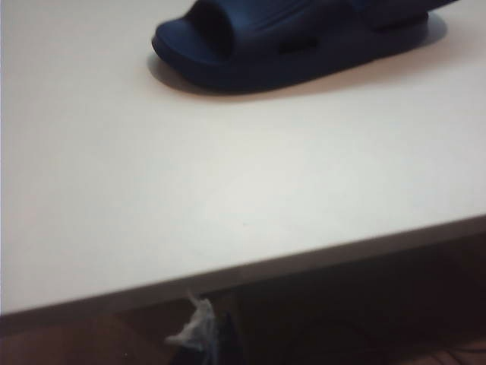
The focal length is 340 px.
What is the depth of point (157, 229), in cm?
19.7
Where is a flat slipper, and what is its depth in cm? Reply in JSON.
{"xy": [289, 38], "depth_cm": 28.4}
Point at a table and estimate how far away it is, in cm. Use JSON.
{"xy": [228, 174], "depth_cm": 22.7}
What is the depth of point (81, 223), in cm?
19.9
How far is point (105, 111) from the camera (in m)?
0.270
